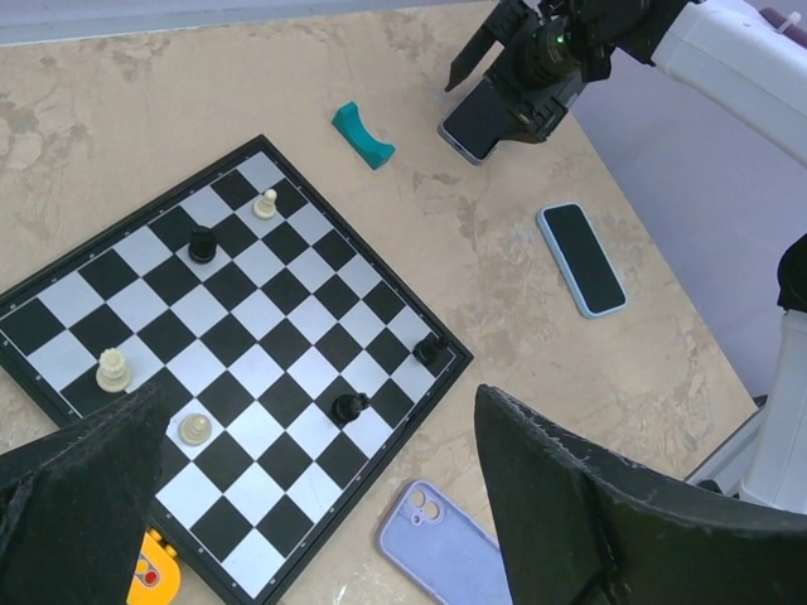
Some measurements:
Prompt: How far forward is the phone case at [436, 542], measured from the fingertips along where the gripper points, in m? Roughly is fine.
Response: About 0.09 m along the axis.

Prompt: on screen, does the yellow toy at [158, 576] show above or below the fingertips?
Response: In the photo, the yellow toy at [158, 576] is below the fingertips.

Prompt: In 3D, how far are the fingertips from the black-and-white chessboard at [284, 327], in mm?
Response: I'd put it at 342 mm.

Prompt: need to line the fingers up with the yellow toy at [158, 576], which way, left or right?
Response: Left, no doubt.

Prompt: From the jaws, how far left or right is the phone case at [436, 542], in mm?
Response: 87 mm right, approximately.

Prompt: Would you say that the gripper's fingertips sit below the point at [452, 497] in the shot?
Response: No.

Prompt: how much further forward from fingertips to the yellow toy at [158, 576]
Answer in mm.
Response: Roughly 29 mm.

